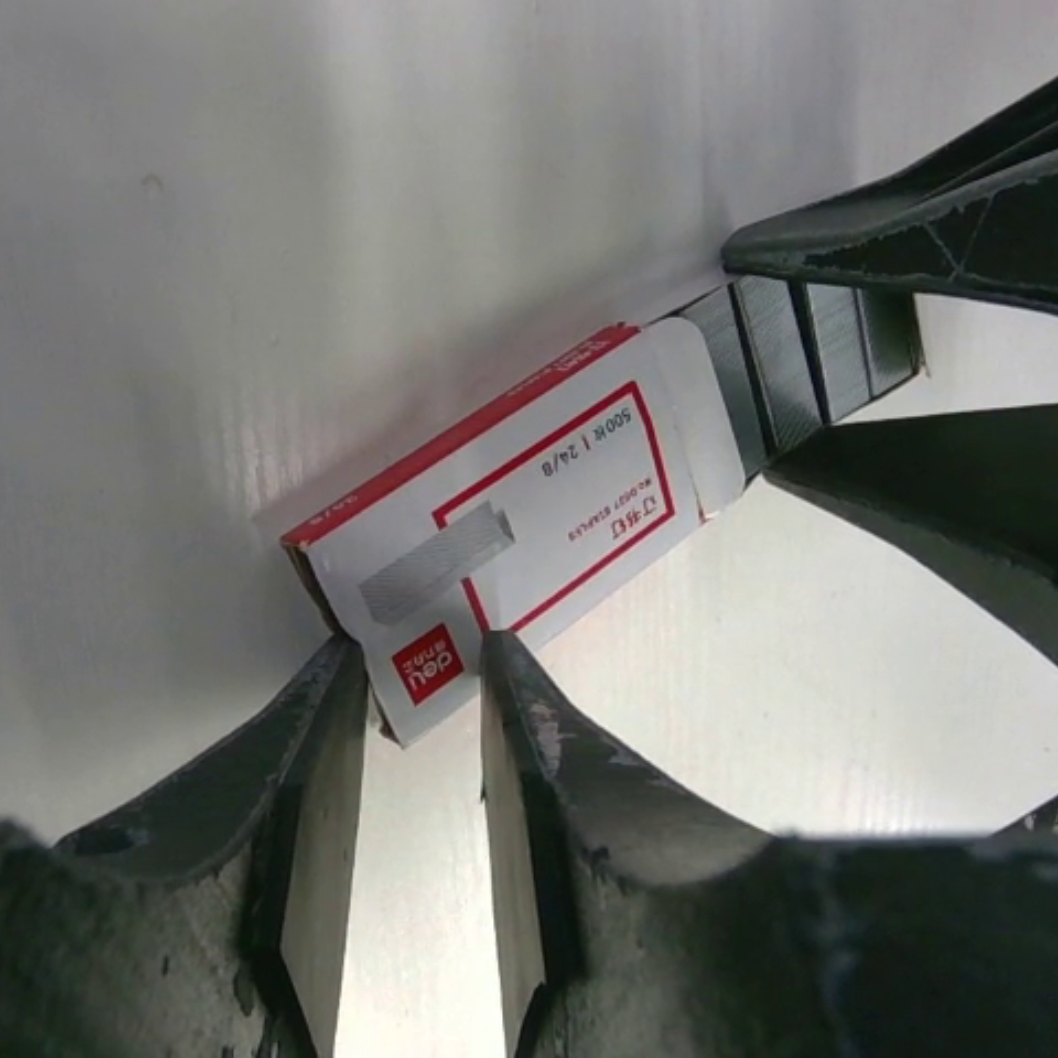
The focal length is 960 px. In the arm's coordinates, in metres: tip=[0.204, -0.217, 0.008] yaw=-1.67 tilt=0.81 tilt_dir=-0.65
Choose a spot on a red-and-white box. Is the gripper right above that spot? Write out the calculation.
Red-and-white box: at (508, 523)
Spot straight below the gripper: (416, 651)
Offset right in the picture: about 0.013 m
Offset up in the picture: about 0.020 m
Picture right, in the arm's axes = (cos(yaw), sin(yaw)) = (cos(-1.67), sin(-1.67)) = (-0.099, -0.995)
Picture up, in the arm's axes = (-sin(yaw), cos(yaw)) = (0.995, -0.099)
Move = offset right * picture right + offset up * picture up = 0.013 * (-0.099, -0.995) + 0.020 * (0.995, -0.099) = (0.019, -0.015) m
Target = tip + move = (0.204, -0.217) + (0.019, -0.015) = (0.223, -0.232) m
Distance to move = sqrt(0.019^2 + (-0.015)^2) = 0.024 m
Lined up (within 0.02 m)? 0.024 >= 0.02, so no
